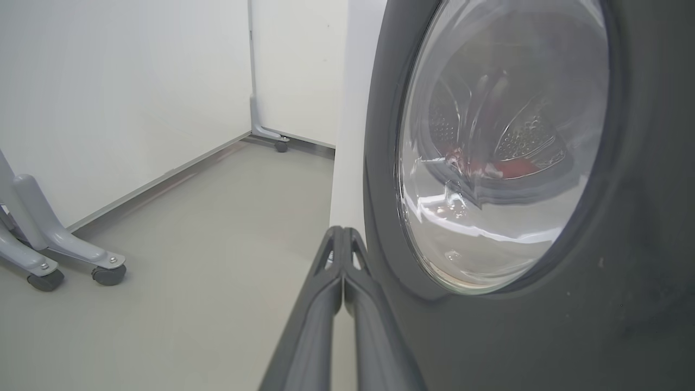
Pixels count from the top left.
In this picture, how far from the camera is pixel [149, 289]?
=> Pixel [149, 289] sits about 57.5 cm away.
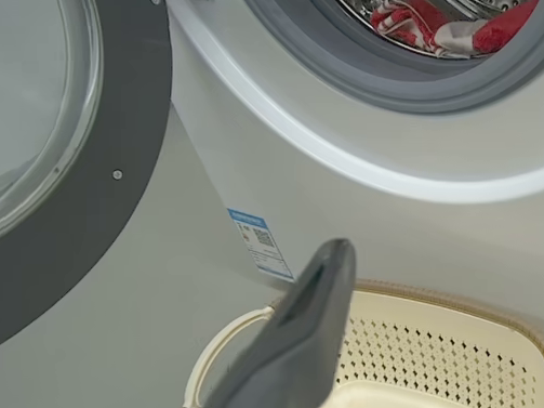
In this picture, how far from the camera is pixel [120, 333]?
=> Pixel [120, 333] sits about 76.9 cm away.
